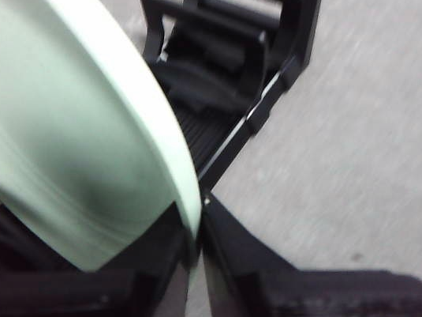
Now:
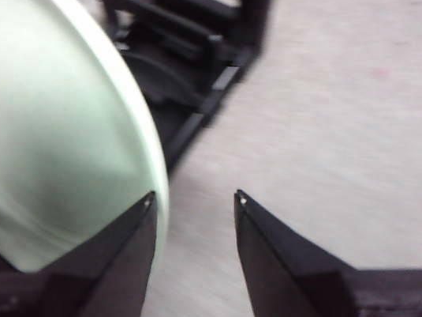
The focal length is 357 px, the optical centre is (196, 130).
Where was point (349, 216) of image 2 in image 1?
[414, 230]
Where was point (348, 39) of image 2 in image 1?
[399, 48]
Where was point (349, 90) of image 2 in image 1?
[404, 98]
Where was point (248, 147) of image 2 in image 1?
[295, 156]
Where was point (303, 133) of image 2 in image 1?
[355, 143]
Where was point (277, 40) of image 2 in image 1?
[323, 52]
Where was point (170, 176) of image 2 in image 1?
[213, 184]
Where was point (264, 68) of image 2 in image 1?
[310, 78]
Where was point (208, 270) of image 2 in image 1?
hidden
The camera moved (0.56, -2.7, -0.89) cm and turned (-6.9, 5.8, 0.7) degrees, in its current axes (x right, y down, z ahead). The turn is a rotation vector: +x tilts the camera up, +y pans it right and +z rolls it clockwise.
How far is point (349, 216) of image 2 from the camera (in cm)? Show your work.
In image 1: (414, 230)
Lens distortion: small
With the camera's turn undone = (414, 230) rotated by (6.9, -5.8, -0.7) degrees = (363, 179)
Shift in y = 179 - 216 = -37 px
Pixels from centre = 179 - 130 = 49 px
Depth = (focal length · move down - pixels from centre · move ahead) / shift = (357 · (-2.7) - 49 · (-0.89)) / (-37) = (-963.9 - (-43.61)) / (-37) = -920.29 / (-37) = 24.9 cm
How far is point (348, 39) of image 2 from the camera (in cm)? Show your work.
In image 1: (399, 48)
Lens distortion: small
With the camera's turn undone = (399, 48) rotated by (6.9, -5.8, -0.7) degrees = (358, 4)
Shift in y = 4 - 39 = -35 px
Pixels from centre = 4 - 130 = -126 px
Depth = (focal length · move down - pixels from centre · move ahead) / shift = (357 · (-2.7) - (-126) · (-0.89)) / (-35) = (-963.9 - 112.14) / (-35) = -1076.04 / (-35) = 30.7 cm
